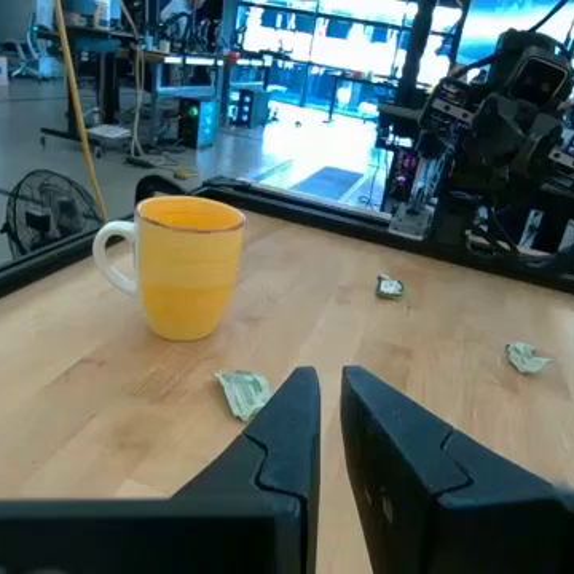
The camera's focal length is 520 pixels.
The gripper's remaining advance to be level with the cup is 27.1 cm.
